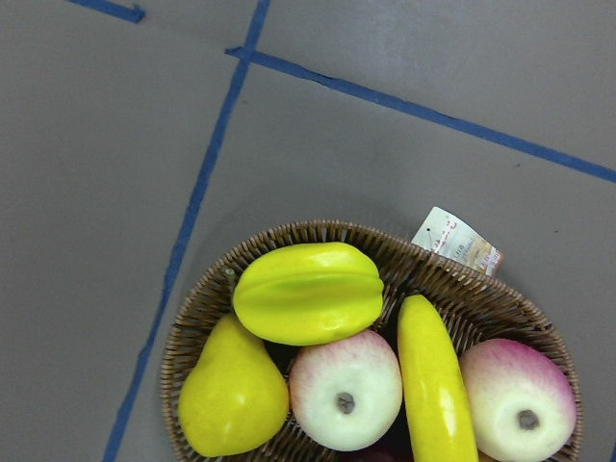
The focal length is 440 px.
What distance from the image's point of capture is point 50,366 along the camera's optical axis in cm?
35.0

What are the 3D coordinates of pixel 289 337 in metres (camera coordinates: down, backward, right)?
(0.070, -0.287, -0.013)

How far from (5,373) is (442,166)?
0.386 m

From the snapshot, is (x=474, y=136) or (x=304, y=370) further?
(x=474, y=136)

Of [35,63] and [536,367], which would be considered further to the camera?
[35,63]

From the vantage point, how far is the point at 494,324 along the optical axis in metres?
0.348

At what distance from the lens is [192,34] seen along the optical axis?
357 millimetres

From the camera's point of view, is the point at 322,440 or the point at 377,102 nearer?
the point at 322,440

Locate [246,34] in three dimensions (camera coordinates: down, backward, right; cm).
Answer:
(-15.8, -35.9, -5.0)

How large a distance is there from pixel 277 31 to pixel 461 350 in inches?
11.63

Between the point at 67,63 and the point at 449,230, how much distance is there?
13.10 inches

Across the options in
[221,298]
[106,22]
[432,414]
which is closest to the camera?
[432,414]

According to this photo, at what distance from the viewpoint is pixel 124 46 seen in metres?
0.354

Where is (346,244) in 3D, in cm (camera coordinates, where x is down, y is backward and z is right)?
(1.1, -31.7, 2.7)

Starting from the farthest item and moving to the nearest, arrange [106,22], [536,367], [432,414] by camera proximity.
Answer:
[106,22] → [536,367] → [432,414]

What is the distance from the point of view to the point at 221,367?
0.942ft

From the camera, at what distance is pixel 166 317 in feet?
1.162

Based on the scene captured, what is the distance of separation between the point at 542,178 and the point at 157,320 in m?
0.335

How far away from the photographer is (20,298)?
34.9 centimetres

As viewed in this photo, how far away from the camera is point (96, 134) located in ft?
1.157

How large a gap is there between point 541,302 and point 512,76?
0.621 feet

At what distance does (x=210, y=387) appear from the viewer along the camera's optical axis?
278 millimetres

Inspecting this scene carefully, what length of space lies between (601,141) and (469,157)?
11.4 cm
